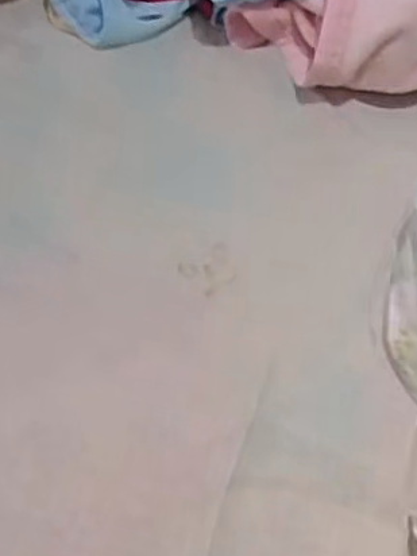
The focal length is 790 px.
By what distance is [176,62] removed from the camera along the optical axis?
2.819 feet

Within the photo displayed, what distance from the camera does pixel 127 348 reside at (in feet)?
2.296

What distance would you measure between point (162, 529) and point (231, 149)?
0.385 m

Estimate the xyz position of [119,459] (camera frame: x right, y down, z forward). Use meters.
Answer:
(-0.075, 0.151, 0.657)

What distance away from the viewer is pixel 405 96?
0.827 meters

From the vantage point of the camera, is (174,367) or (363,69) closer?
(174,367)

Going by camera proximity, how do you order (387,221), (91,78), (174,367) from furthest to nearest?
(91,78) → (387,221) → (174,367)

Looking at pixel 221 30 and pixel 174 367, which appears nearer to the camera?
pixel 174 367

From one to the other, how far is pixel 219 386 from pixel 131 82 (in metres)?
0.357

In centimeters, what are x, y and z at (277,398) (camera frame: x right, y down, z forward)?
(5.9, 10.5, 68.6)

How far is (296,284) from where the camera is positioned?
0.739 meters

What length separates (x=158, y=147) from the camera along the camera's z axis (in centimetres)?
81.7

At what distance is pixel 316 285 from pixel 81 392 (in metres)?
0.236

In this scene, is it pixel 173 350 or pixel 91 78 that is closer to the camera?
pixel 173 350

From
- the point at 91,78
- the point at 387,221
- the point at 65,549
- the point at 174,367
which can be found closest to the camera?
the point at 65,549

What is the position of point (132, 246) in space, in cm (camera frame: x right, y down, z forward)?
(-7.4, -3.1, 76.3)

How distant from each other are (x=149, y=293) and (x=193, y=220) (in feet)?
0.317

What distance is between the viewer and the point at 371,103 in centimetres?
83.3

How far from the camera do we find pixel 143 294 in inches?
28.65

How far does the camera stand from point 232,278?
0.741 metres

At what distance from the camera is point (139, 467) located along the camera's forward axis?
656mm

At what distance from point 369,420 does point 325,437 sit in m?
0.040

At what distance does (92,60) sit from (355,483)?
1.724ft
